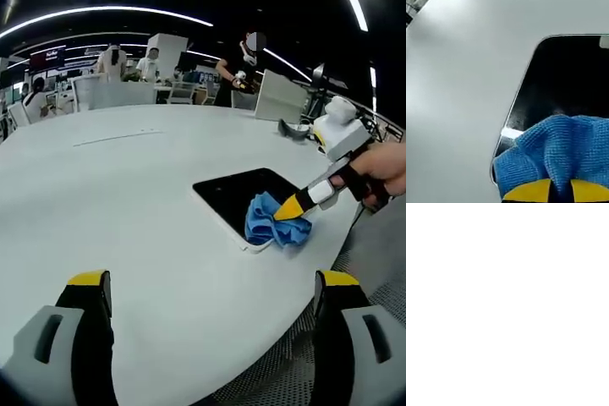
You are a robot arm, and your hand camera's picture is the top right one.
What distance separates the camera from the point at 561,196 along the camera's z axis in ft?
0.323

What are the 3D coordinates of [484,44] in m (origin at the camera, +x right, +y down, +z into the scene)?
(-0.035, -0.081, 0.276)

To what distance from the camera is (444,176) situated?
0.205 meters

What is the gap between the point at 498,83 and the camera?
0.221 metres

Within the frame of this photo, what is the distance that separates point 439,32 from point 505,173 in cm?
37.8

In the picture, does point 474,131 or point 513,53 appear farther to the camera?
point 513,53

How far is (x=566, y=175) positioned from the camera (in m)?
0.104

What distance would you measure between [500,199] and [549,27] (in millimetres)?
193

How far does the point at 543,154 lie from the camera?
0.388 feet

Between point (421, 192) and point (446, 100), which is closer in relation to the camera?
point (421, 192)

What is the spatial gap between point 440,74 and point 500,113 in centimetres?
15.8

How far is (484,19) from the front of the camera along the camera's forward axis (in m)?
0.320

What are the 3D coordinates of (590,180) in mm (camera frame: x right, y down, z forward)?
(46, 47, 101)

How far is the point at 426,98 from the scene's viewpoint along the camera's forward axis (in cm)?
30.0

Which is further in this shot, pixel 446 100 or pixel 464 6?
pixel 464 6

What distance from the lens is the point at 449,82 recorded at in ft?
0.917

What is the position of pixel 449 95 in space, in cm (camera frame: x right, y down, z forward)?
(-8.0, -0.8, 26.4)

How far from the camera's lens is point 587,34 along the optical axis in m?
0.181

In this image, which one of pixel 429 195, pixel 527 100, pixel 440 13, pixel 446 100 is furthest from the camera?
pixel 440 13

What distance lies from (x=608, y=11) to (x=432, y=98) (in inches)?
10.48

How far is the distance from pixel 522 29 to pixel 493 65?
0.201ft

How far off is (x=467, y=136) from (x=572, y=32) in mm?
161

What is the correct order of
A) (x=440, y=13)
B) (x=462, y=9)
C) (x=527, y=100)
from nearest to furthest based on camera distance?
(x=527, y=100), (x=462, y=9), (x=440, y=13)
